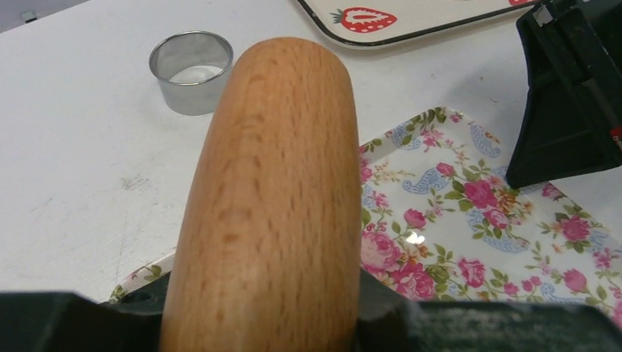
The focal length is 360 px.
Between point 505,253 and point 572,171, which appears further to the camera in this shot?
point 505,253

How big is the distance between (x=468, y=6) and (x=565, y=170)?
10.24 inches

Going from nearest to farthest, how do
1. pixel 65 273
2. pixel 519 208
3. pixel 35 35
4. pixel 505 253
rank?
pixel 65 273 < pixel 505 253 < pixel 519 208 < pixel 35 35

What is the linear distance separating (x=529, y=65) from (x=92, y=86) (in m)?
0.348

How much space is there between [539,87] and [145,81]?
0.312 meters

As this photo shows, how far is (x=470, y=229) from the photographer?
0.263 m

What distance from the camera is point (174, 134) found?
0.299 meters

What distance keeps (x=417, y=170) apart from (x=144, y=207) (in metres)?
0.209

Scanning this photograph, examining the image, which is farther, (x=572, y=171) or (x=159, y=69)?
(x=159, y=69)

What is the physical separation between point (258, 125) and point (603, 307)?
0.273m

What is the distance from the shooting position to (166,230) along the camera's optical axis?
25.0 cm

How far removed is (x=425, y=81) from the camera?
35.0 cm

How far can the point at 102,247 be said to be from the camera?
24.0cm

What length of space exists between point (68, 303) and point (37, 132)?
13.34 inches

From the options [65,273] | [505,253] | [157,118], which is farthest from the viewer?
[157,118]

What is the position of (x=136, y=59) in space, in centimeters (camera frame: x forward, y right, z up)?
(35.0, -17.1, 11.4)

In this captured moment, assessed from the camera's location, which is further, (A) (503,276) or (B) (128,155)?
(B) (128,155)

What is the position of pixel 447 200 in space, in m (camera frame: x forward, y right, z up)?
(0.276, 0.102, -0.018)

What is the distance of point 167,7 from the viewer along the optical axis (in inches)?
15.80

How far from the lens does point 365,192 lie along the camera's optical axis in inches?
10.87

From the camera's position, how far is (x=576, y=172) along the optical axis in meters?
0.230

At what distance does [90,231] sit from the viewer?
246mm

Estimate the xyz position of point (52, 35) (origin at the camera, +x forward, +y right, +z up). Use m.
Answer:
(0.366, -0.269, 0.146)
